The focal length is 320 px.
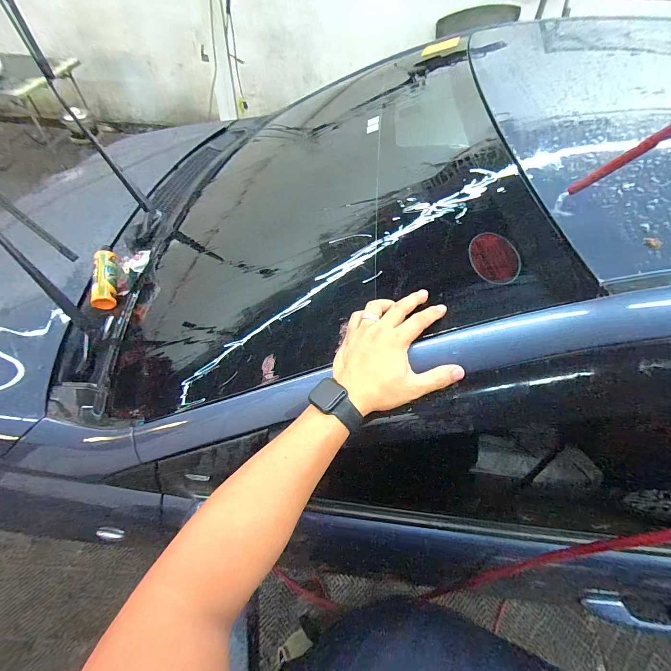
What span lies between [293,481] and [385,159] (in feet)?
1.993

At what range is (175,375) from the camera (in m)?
0.958

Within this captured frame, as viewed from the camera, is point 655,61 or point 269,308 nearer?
point 655,61

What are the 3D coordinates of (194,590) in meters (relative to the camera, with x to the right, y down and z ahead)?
(-0.113, 0.205, 0.258)

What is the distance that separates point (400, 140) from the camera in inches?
25.85

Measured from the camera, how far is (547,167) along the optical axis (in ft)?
1.588

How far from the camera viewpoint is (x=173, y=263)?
97.4 centimetres

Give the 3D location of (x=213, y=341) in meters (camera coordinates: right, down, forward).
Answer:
(-0.416, 0.020, 1.098)

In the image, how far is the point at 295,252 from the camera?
2028 millimetres

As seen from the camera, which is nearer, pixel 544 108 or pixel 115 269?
pixel 544 108

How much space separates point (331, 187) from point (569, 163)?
203.1 centimetres

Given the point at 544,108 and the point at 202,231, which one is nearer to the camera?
the point at 544,108

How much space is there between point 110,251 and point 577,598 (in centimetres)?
132.6

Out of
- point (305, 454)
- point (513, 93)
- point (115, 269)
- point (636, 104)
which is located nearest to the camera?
point (305, 454)

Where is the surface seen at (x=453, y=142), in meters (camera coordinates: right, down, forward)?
(0.219, -0.360, 0.598)

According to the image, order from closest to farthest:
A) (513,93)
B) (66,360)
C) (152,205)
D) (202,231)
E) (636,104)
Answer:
(636,104) < (513,93) < (66,360) < (152,205) < (202,231)

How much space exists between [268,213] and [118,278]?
134.6 centimetres

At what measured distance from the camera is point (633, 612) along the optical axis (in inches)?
23.75

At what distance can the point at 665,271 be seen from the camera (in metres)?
0.362

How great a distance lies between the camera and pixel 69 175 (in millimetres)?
1526

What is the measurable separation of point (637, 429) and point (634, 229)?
1.052ft

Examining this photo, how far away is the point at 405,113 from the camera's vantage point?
2.319ft

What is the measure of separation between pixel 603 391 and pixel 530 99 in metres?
0.534
